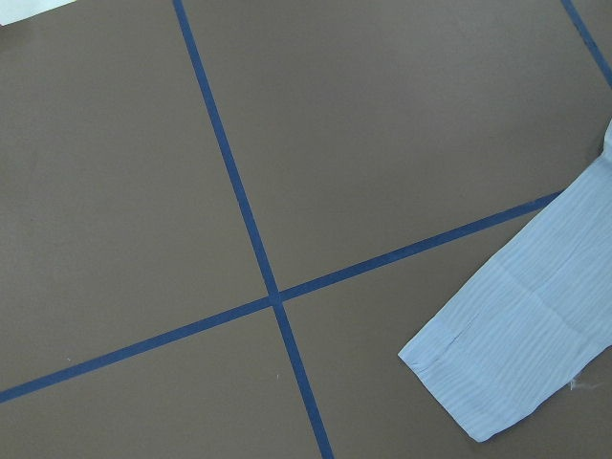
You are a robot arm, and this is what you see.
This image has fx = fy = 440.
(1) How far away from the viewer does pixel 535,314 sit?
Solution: 16 inches
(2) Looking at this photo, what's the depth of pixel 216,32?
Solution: 19 inches
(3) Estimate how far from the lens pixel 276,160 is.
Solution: 18 inches
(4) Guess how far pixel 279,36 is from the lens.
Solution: 19 inches
